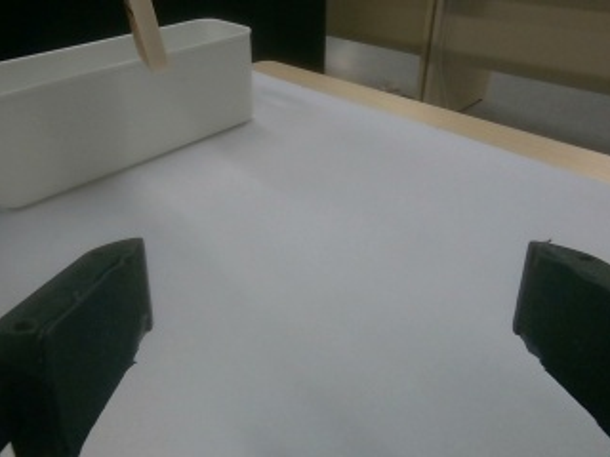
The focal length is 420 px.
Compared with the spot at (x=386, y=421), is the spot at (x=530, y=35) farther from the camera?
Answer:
Yes.
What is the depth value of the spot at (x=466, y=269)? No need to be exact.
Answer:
Approximately 271 mm.
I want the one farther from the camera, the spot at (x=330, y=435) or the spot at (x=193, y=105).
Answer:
The spot at (x=193, y=105).
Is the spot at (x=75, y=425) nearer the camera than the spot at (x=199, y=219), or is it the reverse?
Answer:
The spot at (x=75, y=425).
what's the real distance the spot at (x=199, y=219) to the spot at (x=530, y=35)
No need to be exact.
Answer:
Approximately 1550 mm.
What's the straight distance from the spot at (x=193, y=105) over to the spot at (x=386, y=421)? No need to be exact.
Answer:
Approximately 331 mm.
